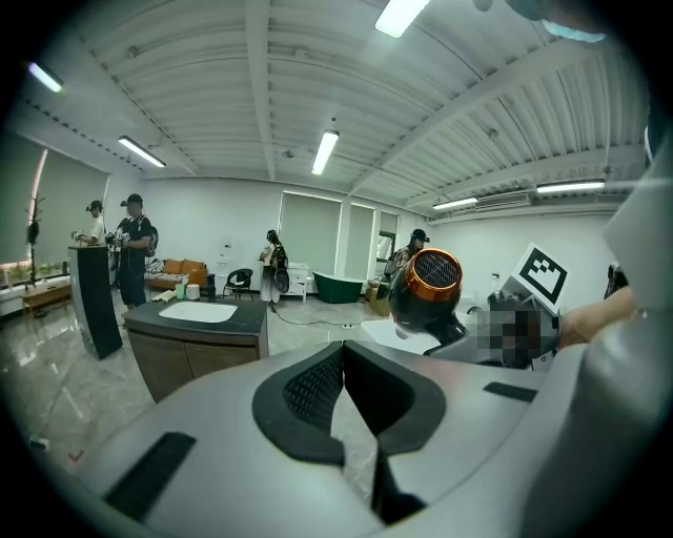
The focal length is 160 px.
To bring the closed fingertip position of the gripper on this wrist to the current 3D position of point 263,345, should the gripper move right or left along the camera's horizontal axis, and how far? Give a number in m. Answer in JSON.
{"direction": "left", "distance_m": 0.425}

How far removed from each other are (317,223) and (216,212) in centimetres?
243.4

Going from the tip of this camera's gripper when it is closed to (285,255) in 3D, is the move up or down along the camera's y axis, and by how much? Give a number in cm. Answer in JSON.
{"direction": "up", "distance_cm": 26.3}

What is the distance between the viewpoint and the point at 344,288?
11.463 ft

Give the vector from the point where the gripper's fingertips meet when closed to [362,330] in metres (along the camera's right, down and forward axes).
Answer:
(0.185, 0.466, 1.120)

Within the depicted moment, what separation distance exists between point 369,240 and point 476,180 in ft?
9.53

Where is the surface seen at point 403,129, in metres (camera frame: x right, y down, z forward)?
(0.854, -1.811, 1.619)

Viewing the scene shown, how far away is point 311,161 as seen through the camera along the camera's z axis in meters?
2.70

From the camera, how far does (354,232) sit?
4.20 m

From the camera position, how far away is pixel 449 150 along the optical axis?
176.3 centimetres

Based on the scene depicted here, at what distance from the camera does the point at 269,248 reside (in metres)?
2.84

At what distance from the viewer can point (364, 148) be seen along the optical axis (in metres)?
2.18

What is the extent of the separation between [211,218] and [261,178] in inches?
57.63

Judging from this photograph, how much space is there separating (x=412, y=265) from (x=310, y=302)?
341.6cm

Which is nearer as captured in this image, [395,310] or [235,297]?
[395,310]

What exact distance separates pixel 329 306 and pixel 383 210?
305.1 cm

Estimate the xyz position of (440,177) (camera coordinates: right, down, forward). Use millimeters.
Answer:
(1992, -1765, 2560)

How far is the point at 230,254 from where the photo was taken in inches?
121.99

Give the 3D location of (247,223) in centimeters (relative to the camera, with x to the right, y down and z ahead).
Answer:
(-209.1, -100.4, 330.3)

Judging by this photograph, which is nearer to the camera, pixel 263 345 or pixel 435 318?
pixel 435 318

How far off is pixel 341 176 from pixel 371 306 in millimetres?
2968

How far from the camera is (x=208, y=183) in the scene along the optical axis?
2854 mm

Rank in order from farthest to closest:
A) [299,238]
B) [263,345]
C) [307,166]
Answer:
1. [299,238]
2. [307,166]
3. [263,345]

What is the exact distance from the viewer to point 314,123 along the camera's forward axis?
1691 millimetres

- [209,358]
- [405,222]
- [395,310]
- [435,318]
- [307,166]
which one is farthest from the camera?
[405,222]

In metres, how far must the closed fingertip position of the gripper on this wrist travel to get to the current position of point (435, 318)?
0.11

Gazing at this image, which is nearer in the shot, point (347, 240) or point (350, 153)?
point (350, 153)
